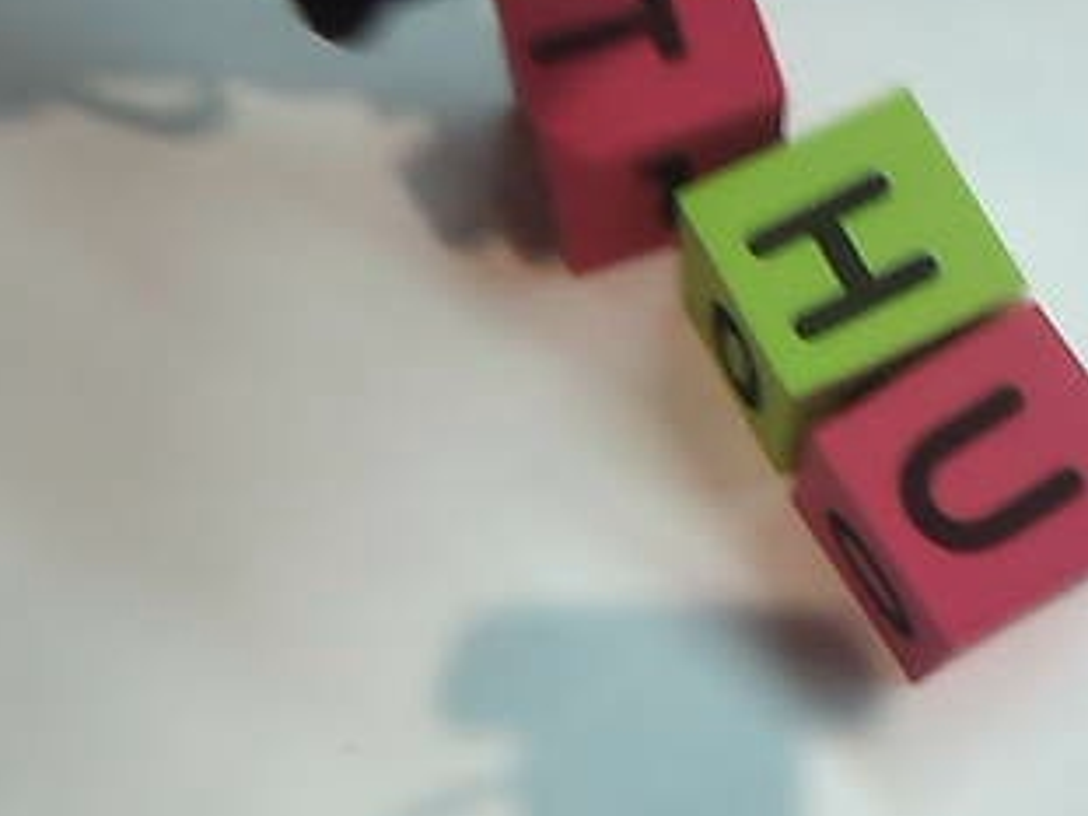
- the lime green block located at (841, 250) real width: 0.064 meters
- the red block located at (645, 75) distance from lens: 0.328 meters
